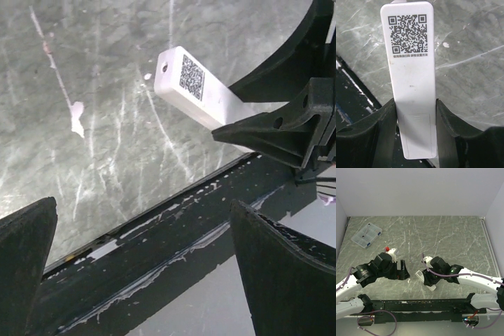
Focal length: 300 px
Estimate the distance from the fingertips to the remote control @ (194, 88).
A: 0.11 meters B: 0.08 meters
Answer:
A
